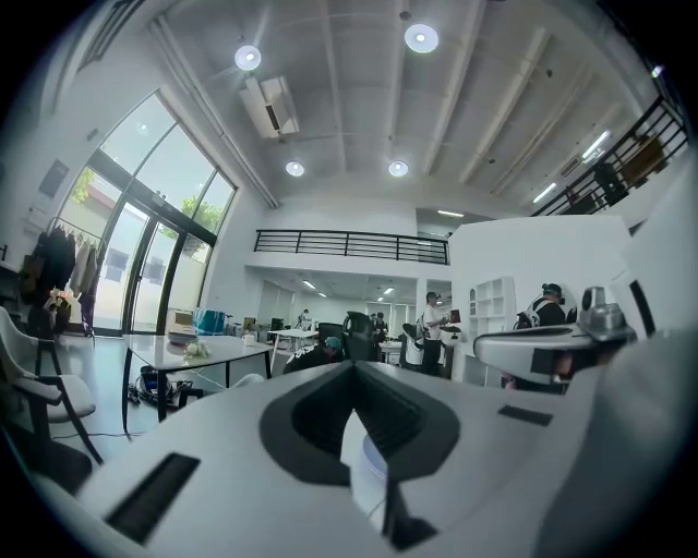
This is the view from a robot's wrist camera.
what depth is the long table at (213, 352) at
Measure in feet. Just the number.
3.0

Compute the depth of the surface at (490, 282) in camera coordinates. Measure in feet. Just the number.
7.9

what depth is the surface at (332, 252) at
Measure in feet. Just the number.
16.1

